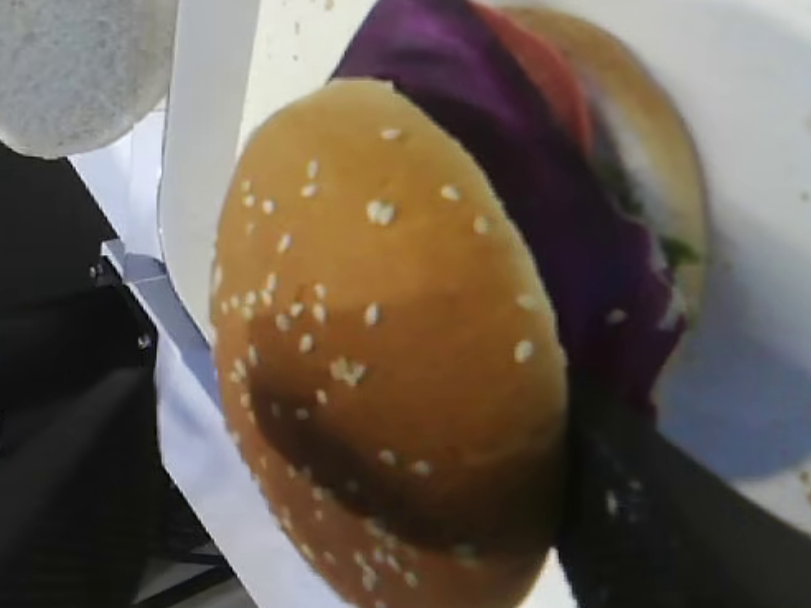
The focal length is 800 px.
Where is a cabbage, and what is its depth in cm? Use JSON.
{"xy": [424, 42], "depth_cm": 14.7}
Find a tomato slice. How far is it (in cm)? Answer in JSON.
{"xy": [541, 61], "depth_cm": 13.8}
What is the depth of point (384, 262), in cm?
10.1
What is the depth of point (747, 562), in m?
0.071
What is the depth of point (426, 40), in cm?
14.7
